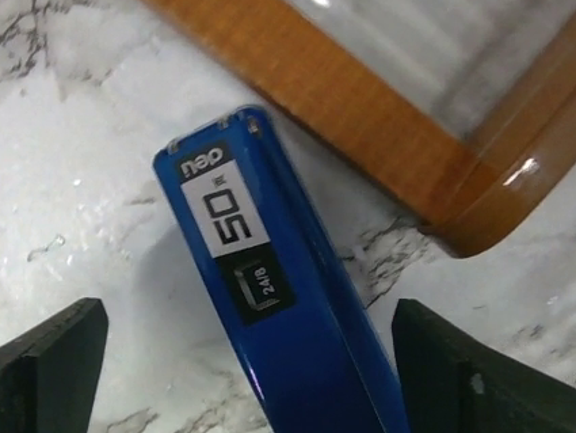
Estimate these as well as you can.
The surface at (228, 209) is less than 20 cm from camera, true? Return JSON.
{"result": true}
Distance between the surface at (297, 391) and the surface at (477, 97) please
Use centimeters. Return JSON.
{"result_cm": 9.2}
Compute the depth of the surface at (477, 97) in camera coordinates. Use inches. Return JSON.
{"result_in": 6.3}
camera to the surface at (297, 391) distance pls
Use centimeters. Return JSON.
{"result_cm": 12.2}
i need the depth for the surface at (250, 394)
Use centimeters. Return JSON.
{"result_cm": 17.5}
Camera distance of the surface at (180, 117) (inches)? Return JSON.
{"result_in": 6.4}
